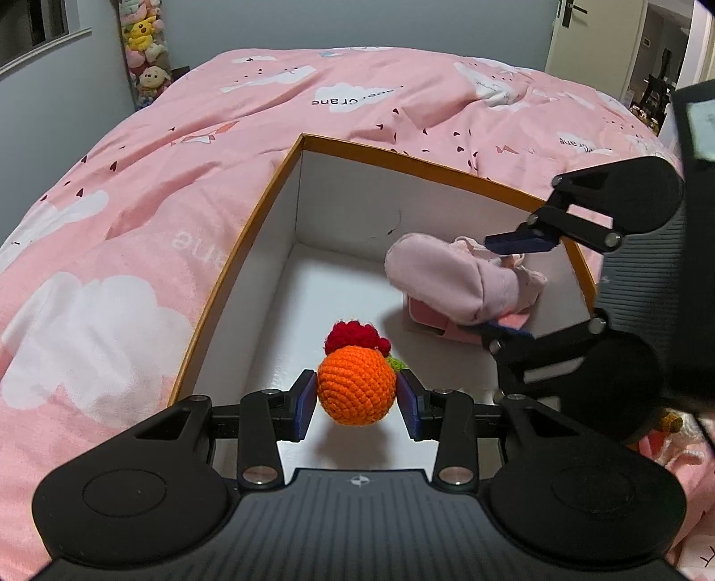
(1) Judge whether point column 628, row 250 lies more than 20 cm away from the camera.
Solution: No
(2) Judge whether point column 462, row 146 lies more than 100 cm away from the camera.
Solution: No
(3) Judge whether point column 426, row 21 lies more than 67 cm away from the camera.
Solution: Yes
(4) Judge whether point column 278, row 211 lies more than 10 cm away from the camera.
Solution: Yes
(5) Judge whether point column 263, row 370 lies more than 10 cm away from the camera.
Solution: Yes
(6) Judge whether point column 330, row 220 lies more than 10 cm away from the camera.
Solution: Yes
